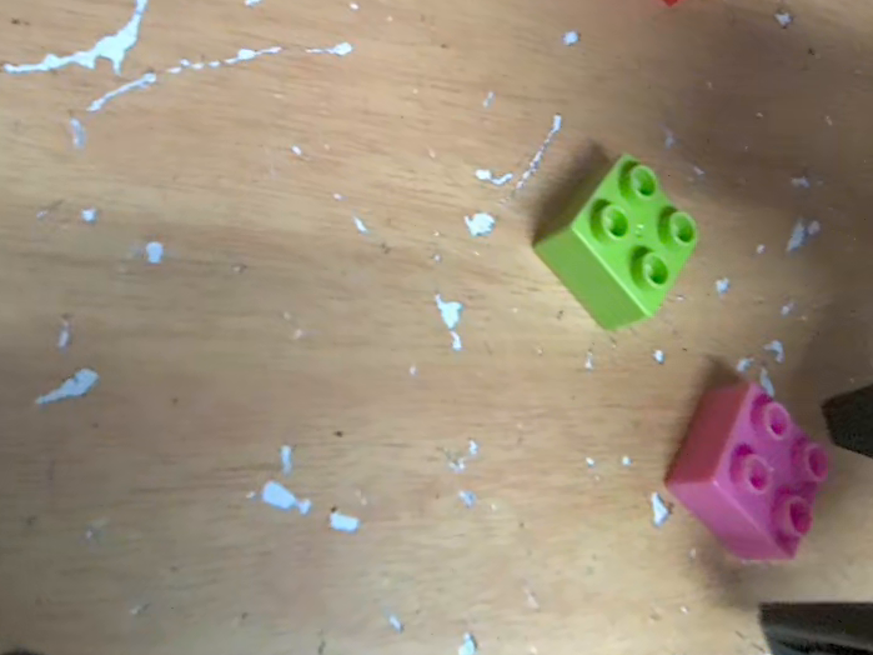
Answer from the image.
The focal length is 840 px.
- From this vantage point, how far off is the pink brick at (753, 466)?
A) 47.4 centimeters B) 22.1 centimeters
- B
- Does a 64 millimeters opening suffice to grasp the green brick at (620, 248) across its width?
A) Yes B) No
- A
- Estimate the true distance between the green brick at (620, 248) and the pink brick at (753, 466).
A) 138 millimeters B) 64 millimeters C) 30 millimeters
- B
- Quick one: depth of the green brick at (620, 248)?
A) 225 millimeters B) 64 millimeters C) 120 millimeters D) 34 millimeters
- A
